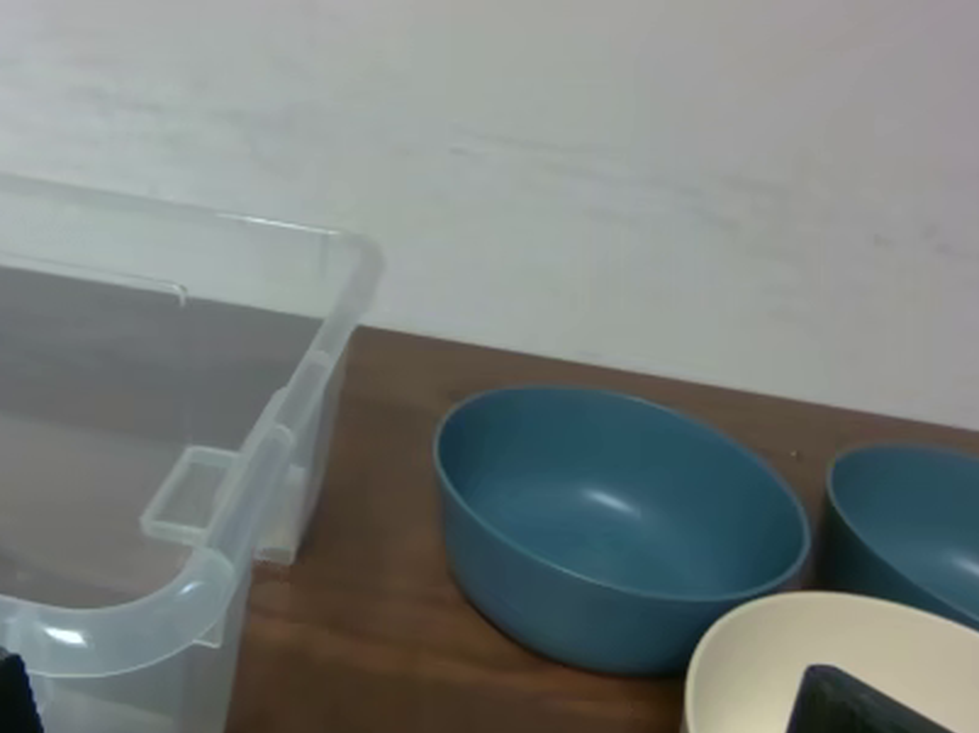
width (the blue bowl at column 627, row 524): 6in
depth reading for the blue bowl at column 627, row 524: 16in
